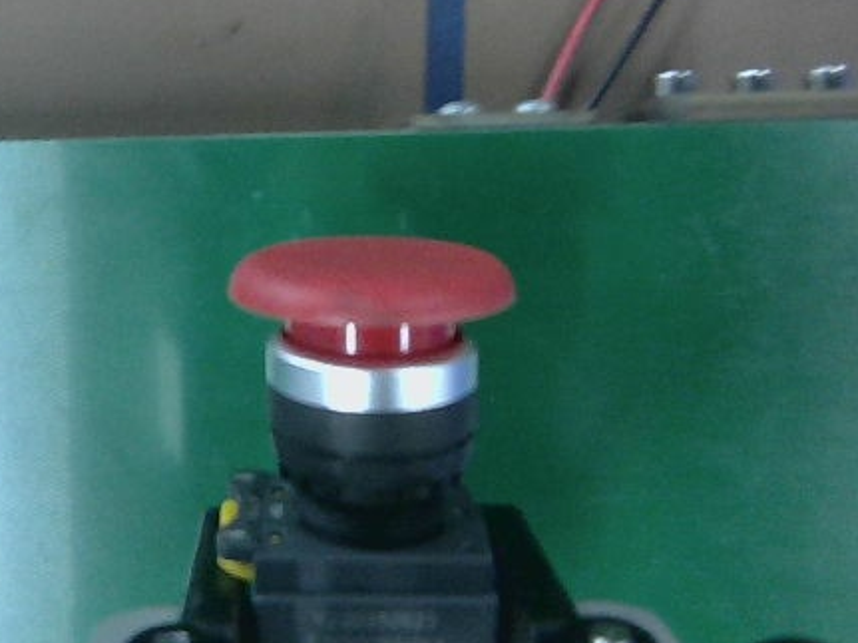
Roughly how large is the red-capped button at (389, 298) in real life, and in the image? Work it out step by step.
True span ≈ 4.4 cm
Endpoints: (231, 298), (514, 298)
Apparent span = 514 − 231 = 283 px
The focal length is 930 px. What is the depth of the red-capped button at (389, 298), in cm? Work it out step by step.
Distance from the camera = focal length × true span / apparent span = 930 × 4.4 / 283 = 14.5 cm
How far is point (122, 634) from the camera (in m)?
0.183
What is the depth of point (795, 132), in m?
0.172
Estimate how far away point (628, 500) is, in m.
0.178
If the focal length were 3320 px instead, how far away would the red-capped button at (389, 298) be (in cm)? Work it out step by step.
Distance from the camera = focal length × true span / apparent span = 3320 × 4.4 / 283 = 51.6 cm
